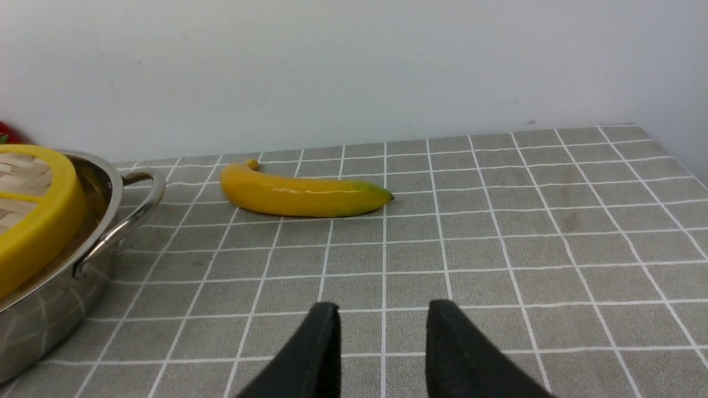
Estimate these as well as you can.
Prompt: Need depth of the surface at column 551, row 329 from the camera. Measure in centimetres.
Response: Approximately 31.1 cm.

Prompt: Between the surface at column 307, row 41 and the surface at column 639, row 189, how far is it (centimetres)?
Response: Approximately 33.7 cm.

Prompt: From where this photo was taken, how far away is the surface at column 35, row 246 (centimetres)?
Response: Approximately 30.1 cm.

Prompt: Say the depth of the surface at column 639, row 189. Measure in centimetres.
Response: Approximately 43.6 cm.

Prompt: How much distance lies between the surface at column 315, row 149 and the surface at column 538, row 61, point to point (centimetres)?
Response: Approximately 25.0 cm.

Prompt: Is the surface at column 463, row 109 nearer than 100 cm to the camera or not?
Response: Yep.

